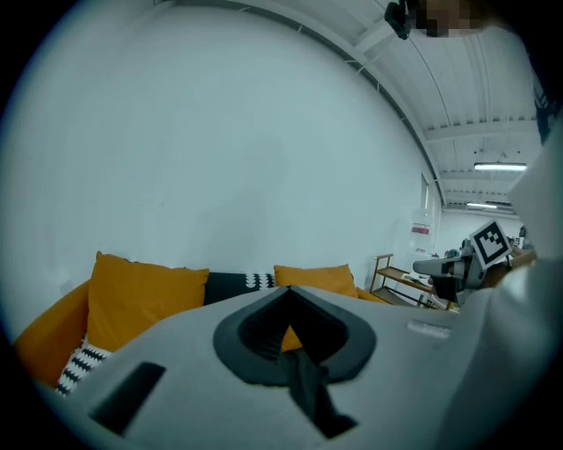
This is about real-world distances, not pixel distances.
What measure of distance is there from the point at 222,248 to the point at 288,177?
0.47m

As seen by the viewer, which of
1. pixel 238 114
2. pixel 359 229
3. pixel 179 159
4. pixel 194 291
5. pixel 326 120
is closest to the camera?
pixel 194 291

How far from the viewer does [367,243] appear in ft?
3.23

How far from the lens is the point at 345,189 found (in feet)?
2.69

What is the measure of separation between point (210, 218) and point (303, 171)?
1.696 feet

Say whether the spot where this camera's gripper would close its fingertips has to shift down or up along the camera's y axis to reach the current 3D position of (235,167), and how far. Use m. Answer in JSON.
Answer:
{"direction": "up", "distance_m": 0.304}

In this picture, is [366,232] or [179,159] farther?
[366,232]

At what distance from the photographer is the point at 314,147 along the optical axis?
2.290ft

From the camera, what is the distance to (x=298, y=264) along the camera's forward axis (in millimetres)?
739

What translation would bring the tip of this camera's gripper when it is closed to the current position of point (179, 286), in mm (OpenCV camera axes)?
(-368, 166, 257)

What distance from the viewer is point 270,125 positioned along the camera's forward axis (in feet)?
1.92

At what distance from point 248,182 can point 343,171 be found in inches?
24.35

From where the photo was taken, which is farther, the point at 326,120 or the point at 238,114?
the point at 326,120

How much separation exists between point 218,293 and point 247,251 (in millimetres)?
231

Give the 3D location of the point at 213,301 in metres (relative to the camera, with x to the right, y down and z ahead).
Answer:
(-0.302, 0.343, 0.489)

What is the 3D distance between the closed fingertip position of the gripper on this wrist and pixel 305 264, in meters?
0.69

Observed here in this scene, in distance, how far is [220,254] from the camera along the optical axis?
565mm

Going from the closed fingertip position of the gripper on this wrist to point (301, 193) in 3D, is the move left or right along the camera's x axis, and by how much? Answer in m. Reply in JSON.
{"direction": "right", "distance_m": 0.091}

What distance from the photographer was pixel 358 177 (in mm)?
865

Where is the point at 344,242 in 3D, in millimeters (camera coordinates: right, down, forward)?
(428, 132, 870)

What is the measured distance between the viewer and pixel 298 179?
68.1cm

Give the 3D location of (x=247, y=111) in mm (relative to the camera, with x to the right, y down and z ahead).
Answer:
(-173, -554, 529)

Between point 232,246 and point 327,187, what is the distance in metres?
0.62

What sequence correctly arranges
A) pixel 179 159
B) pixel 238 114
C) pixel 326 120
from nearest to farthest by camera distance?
1. pixel 179 159
2. pixel 238 114
3. pixel 326 120

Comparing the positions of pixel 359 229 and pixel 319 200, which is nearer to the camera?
pixel 319 200

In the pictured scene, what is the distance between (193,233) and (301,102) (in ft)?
3.04

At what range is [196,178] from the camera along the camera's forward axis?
0.49 metres
